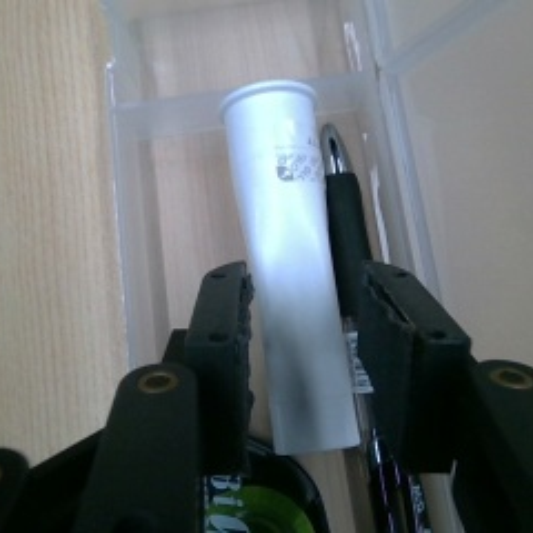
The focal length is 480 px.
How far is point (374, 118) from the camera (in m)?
0.145
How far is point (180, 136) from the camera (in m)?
0.145
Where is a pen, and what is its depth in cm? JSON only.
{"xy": [403, 494], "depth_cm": 12.0}
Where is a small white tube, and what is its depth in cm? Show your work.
Position in the image: (269, 116)
Endpoints: (265, 82), (312, 450)
Span in the image = sqrt((312 - 265)^2 + (450 - 82)^2) = 371 px
Physical span ≈ 7.3 cm
Distance from the camera = focal length * physical span / span in the image = 480 * 7.3 / 371 = 9.4 cm
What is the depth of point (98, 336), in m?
0.136
